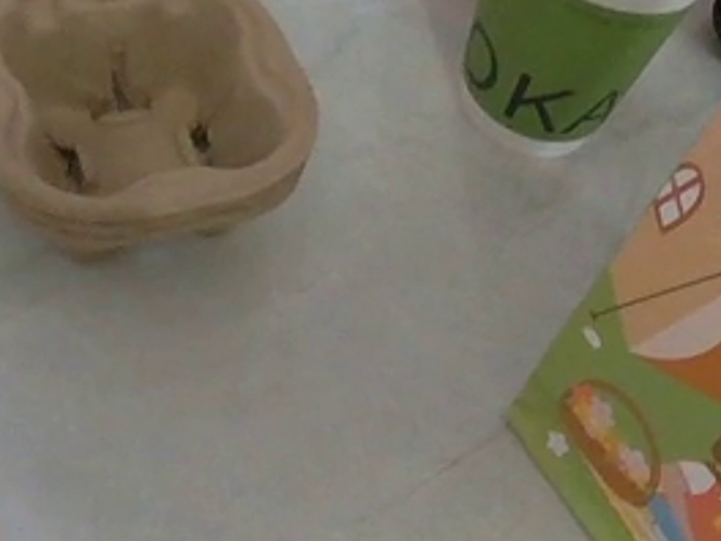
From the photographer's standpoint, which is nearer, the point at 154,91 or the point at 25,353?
the point at 25,353

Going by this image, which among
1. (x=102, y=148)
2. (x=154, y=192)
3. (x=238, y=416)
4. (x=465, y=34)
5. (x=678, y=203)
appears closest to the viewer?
(x=678, y=203)

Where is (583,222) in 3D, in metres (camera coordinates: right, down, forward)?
(0.090, -0.020, 0.432)

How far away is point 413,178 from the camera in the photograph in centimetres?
42.7

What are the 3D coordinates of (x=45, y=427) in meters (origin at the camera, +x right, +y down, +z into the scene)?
(-0.096, 0.047, 0.341)

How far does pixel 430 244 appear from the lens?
1.345 feet

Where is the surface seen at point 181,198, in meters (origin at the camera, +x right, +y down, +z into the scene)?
(-0.054, -0.022, 0.328)

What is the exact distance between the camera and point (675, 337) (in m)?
0.29

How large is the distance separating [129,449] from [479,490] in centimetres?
11.2

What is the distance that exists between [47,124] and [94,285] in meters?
0.06

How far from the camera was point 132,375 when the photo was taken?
0.36 metres

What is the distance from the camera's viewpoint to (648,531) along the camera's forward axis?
0.33 m

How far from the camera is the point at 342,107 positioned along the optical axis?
1.442 ft

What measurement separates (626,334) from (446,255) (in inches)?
4.54

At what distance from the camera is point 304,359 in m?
0.37

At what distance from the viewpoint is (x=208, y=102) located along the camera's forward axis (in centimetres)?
38.9

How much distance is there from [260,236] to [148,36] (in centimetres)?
8.2

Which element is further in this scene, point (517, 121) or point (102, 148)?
point (517, 121)

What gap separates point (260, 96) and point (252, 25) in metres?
0.03

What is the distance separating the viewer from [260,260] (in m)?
0.39

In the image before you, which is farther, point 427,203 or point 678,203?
point 427,203

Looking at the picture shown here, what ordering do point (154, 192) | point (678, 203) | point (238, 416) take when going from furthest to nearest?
point (238, 416)
point (154, 192)
point (678, 203)

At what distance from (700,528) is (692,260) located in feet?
0.28
